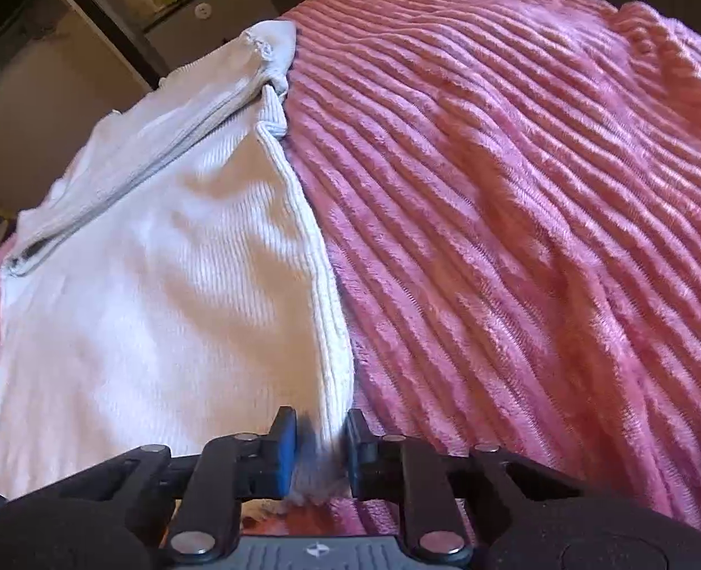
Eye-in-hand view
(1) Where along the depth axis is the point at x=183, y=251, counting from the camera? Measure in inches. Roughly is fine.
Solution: It's roughly 10 inches from the lens.
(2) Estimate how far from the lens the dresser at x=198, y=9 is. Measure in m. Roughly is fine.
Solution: About 1.10 metres from the camera.
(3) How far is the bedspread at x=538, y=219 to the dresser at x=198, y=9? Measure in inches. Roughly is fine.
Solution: 55 inches
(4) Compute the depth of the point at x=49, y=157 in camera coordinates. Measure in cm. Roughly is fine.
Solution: Somewhere near 163 centimetres.
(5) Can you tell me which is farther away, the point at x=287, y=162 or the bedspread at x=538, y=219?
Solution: My answer is the point at x=287, y=162.
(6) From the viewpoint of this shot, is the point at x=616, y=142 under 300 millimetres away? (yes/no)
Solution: yes
